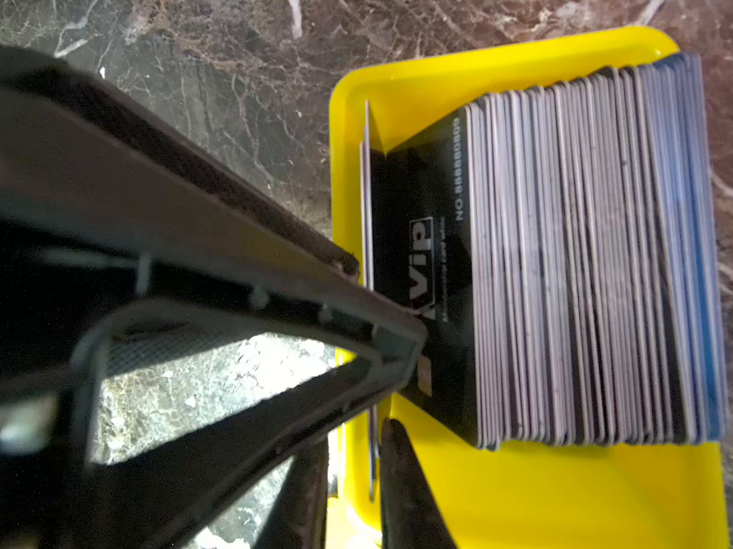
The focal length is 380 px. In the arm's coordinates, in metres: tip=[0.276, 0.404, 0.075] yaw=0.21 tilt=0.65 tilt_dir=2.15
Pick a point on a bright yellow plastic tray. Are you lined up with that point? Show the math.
Bright yellow plastic tray: at (525, 494)
Going straight down, the gripper lands at: (387, 381)
Gap right in the image ≈ 0.045 m
Gap up in the image ≈ -0.023 m
Image right, in the arm's axes = (cos(yaw), sin(yaw)) = (cos(0.21), sin(0.21)) = (0.978, 0.208)
Image up, in the arm's axes = (-sin(yaw), cos(yaw)) = (-0.208, 0.978)
Move = gap right × image right + gap up × image up = 0.045 × (0.978, 0.208) + (-0.023) × (-0.208, 0.978) = (0.049, -0.013) m
New position = tip + move = (0.276, 0.404) + (0.049, -0.013) = (0.325, 0.391) m
Length of the move = √(0.049² + (-0.013)²) = 0.051 m
Lined up (within 0.02 m)? 0.051 ≥ 0.02, so no
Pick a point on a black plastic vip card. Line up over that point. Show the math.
Black plastic vip card: at (420, 181)
Going straight down, the gripper lands at: (387, 381)
Gap right in the image ≈ 0.018 m
Gap up in the image ≈ 0.068 m
Image right, in the arm's axes = (cos(yaw), sin(yaw)) = (cos(0.21), sin(0.21)) = (0.978, 0.208)
Image up, in the arm's axes = (-sin(yaw), cos(yaw)) = (-0.208, 0.978)
Move = gap right × image right + gap up × image up = 0.018 × (0.978, 0.208) + 0.068 × (-0.208, 0.978) = (0.003, 0.070) m
New position = tip + move = (0.276, 0.404) + (0.003, 0.070) = (0.279, 0.474) m
Length of the move = √(0.003² + 0.070²) = 0.070 m
Lined up before moving (within 0.02 m)? 0.070 ≥ 0.02, so no
